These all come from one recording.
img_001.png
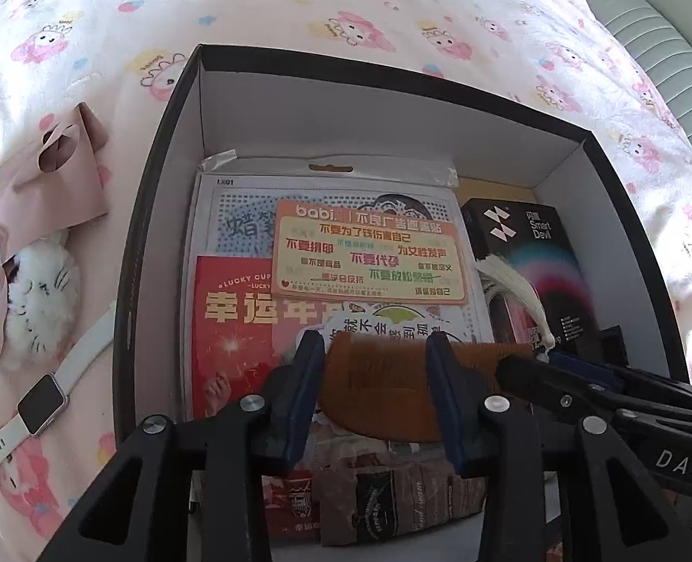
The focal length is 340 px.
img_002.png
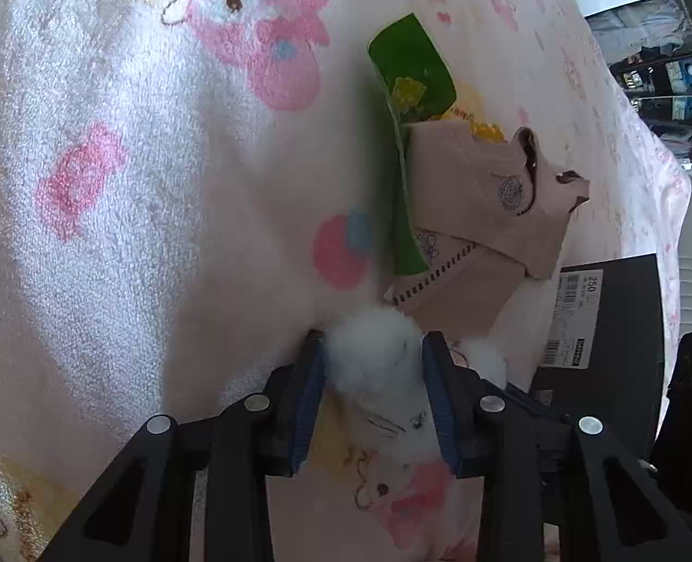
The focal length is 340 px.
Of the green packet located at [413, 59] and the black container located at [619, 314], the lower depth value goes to the green packet.
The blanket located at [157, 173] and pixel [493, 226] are 13.1 centimeters apart.
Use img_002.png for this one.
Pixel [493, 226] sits 13.6 centimeters from the camera.
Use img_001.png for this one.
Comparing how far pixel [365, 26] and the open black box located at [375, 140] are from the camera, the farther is pixel [365, 26].
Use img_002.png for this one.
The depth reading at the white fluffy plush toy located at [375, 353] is 11.1 centimeters.
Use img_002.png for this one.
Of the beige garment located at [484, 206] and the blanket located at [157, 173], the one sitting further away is the beige garment.
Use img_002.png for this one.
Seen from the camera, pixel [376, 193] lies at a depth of 12.8 centimeters.
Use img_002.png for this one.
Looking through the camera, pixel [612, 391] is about 18.4 centimeters away.
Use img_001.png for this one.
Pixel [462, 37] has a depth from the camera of 38.6 centimeters.
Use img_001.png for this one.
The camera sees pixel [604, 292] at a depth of 21.0 centimeters.
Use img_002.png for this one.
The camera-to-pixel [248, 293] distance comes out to 9.6 centimeters.
